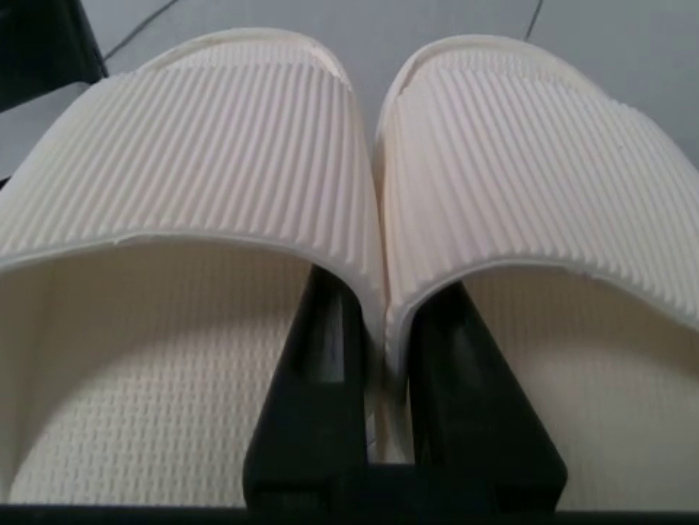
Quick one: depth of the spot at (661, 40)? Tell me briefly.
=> Maybe 447 mm.
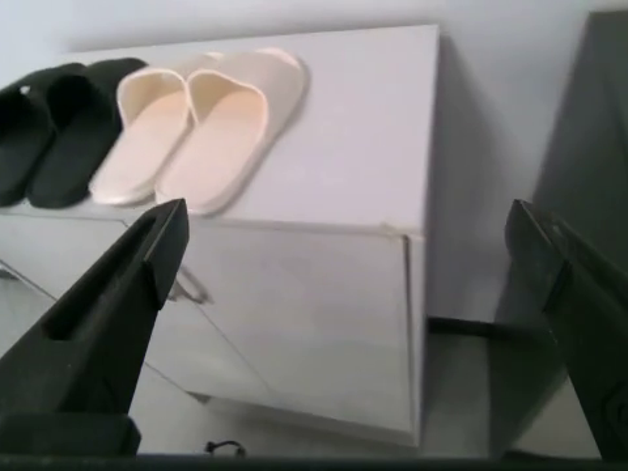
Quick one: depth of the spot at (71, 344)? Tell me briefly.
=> Maybe 73 mm.
